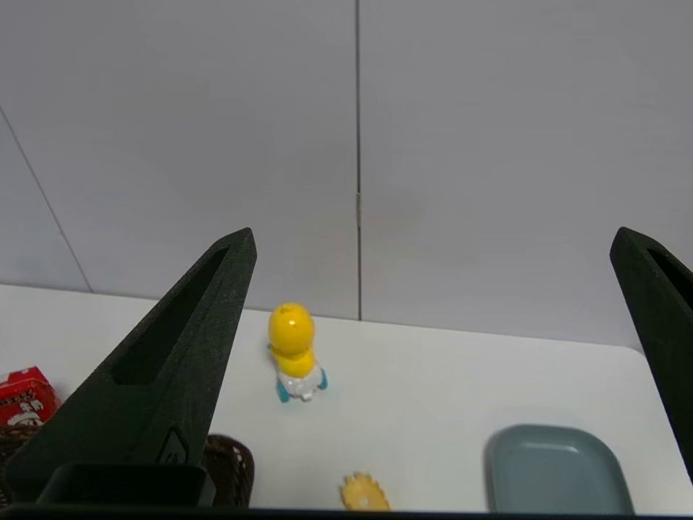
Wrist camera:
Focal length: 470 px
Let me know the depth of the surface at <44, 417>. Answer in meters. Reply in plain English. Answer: Looking through the camera, the surface at <44, 417> is about 0.516 m away.
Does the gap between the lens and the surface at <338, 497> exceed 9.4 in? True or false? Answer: True
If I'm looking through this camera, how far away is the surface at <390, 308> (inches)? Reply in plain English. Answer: Along the camera's viewing axis, the surface at <390, 308> is 25.3 in out.
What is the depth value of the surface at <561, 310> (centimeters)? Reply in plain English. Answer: The estimated depth of the surface at <561, 310> from the camera is 59.4 cm.
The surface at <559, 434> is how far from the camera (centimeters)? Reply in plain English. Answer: The camera sees the surface at <559, 434> at a depth of 49.6 cm.
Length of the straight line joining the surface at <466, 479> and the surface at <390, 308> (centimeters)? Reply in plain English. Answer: The surface at <466, 479> and the surface at <390, 308> sit about 24.0 cm from each other.
